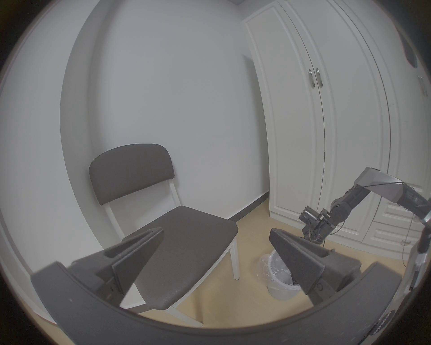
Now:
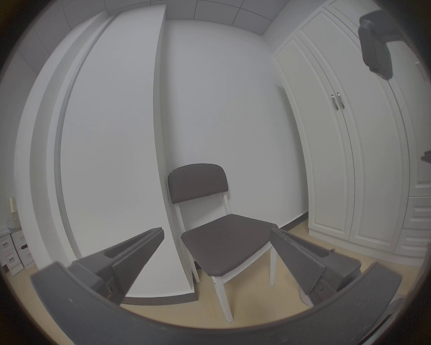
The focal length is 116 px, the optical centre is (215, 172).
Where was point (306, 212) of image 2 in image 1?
[266, 193]
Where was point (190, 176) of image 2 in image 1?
[119, 164]
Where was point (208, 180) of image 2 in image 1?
[145, 167]
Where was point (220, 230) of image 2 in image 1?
[165, 234]
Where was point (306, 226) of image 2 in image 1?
[267, 209]
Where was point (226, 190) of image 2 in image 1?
[172, 176]
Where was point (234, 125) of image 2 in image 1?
[184, 93]
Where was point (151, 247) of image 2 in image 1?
on the gripper
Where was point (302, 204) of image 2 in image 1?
[262, 186]
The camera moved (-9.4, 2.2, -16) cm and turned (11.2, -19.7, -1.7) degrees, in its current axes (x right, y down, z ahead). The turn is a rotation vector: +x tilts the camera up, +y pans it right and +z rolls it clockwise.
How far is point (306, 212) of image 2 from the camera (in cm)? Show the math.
Same point in image 1: (266, 193)
Lens distortion: too large to triangulate
Depth ≈ 111.0 cm
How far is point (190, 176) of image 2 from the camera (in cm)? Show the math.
Same point in image 1: (119, 164)
Lens distortion: too large to triangulate
Depth ≈ 65.9 cm
